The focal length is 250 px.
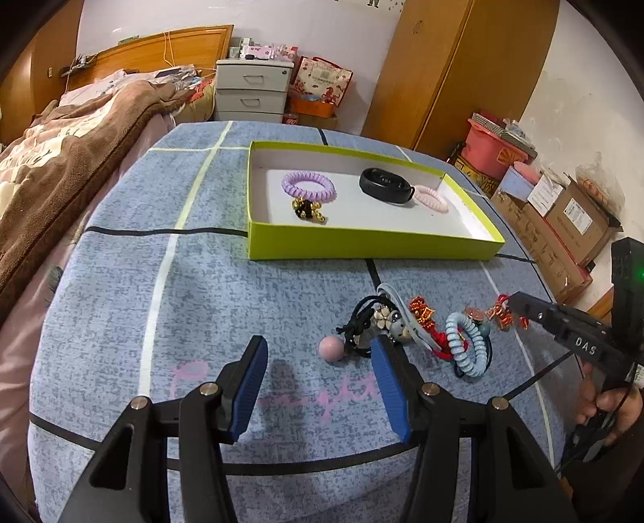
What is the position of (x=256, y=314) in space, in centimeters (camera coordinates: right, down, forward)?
(-3.8, 2.3, 14.8)

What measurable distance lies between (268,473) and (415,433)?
7.8 cm

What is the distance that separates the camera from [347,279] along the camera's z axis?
7.18 inches

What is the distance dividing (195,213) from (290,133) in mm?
240

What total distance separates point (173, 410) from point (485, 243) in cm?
28.2

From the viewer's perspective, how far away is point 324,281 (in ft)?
0.577

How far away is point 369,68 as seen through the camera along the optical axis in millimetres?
1240

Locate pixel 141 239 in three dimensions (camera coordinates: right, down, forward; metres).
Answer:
(-0.140, -0.030, 0.159)

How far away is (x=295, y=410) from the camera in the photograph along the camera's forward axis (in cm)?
11.7

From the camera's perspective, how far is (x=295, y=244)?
0.550ft

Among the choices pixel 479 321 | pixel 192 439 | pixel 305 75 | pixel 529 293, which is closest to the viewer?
pixel 192 439

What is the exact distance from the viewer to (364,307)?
0.165 metres

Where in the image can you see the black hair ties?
(362,318)

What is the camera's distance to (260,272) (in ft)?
0.549

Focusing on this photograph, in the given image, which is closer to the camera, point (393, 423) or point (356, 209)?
point (393, 423)

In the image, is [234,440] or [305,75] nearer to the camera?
[234,440]

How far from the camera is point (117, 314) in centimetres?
11.8

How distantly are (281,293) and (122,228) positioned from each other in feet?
0.495
